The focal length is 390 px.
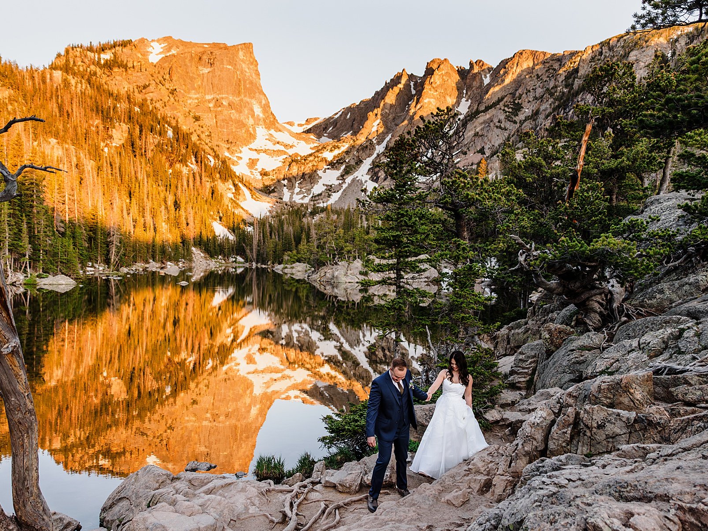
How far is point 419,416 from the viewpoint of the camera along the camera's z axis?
33.4ft

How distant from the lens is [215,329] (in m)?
28.1

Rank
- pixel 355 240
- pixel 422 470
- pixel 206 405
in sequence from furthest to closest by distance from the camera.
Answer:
pixel 355 240, pixel 206 405, pixel 422 470

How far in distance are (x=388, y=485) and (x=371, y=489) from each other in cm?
56

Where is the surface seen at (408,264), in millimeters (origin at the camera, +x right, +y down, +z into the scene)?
(1862, -29, 13333)

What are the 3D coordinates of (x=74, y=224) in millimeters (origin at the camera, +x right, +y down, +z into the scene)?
(-45697, -6732, 63926)

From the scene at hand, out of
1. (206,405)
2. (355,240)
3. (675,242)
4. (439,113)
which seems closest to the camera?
(675,242)

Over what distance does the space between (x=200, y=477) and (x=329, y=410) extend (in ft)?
26.6

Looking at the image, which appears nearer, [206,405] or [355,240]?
[206,405]

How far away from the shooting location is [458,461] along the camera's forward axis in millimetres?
6145

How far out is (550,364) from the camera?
11091 mm

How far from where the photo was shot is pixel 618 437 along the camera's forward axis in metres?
4.61

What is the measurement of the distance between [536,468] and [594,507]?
1916mm

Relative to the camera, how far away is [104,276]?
211 feet

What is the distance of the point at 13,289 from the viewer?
38497mm

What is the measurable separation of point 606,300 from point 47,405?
1871 centimetres

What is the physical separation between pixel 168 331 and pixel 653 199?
28.0 m

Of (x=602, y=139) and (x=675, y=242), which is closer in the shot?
(x=675, y=242)

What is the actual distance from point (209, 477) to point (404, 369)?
18.7ft

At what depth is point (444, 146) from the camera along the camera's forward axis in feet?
43.1

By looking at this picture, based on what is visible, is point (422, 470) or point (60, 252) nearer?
point (422, 470)

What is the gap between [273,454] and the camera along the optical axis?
11.9 m

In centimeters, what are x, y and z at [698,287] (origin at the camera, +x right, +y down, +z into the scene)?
(880, 57, 995)
